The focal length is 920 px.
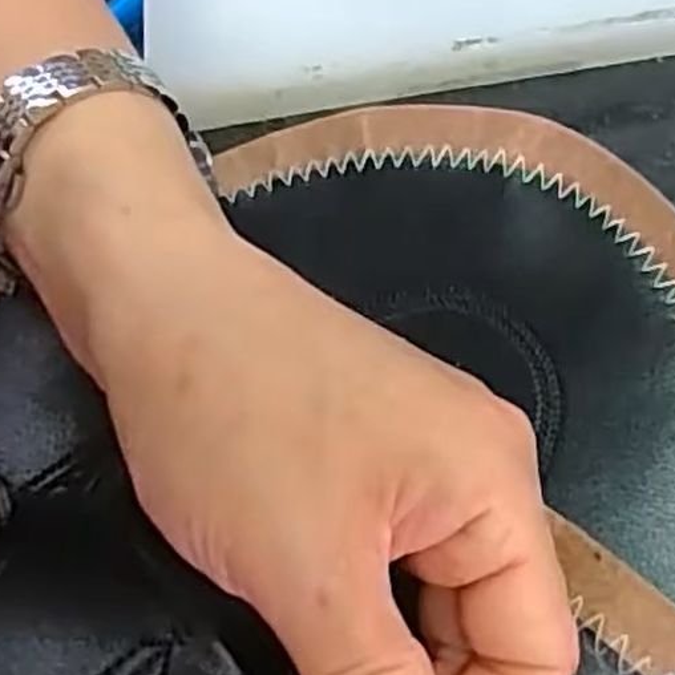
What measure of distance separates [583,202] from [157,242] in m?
0.118

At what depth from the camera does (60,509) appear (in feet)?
0.810

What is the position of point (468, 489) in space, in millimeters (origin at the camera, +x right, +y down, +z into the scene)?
(23, 26, 165)

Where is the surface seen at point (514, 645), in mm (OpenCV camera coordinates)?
(32, 53, 169)

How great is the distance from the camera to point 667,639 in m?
0.204

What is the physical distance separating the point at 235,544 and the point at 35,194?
0.083 meters

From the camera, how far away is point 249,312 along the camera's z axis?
0.169 meters

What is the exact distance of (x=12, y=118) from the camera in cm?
19.3

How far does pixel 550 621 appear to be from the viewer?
0.553ft

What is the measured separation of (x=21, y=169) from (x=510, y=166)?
0.121m

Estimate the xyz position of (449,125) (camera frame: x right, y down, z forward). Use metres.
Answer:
(0.031, -0.059, 0.249)

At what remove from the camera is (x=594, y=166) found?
236 mm

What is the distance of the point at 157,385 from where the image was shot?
164 mm

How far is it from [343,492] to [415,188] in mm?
118

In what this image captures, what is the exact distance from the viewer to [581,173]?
23.8 centimetres

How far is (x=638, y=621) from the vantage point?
8.12 inches
